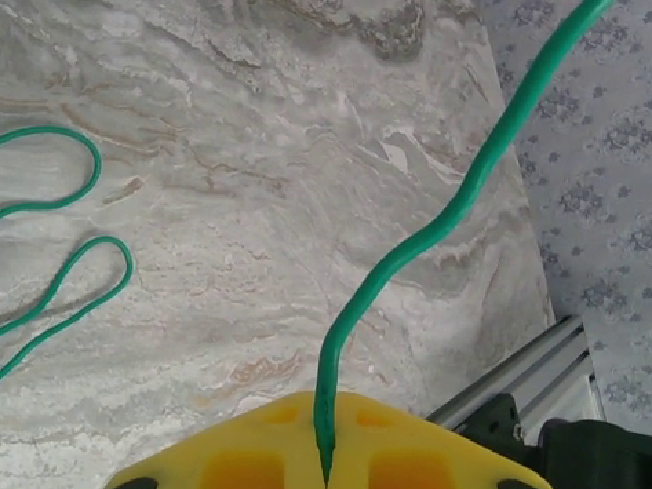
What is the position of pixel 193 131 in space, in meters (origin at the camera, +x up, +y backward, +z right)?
(0.064, -0.305, -0.075)

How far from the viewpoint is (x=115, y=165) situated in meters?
0.27

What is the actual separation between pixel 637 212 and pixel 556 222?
0.09 metres

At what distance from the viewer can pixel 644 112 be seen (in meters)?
0.58

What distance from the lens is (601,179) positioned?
617 mm

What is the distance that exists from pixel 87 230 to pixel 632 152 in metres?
0.57

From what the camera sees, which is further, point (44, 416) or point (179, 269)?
point (179, 269)

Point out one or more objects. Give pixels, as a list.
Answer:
- green cable (518, 110)

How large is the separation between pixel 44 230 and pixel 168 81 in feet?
0.36

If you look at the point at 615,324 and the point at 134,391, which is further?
the point at 615,324

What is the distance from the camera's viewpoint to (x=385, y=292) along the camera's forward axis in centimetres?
40.5

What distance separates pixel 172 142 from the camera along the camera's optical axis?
295mm

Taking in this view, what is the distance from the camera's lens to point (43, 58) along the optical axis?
9.85 inches

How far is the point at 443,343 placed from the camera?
0.45m

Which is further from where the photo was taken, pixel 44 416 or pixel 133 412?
pixel 133 412

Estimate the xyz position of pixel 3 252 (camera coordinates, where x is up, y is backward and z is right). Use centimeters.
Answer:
(-0.4, -22.8, -13.8)

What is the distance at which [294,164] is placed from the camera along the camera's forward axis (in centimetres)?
35.8

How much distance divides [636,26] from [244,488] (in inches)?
25.81
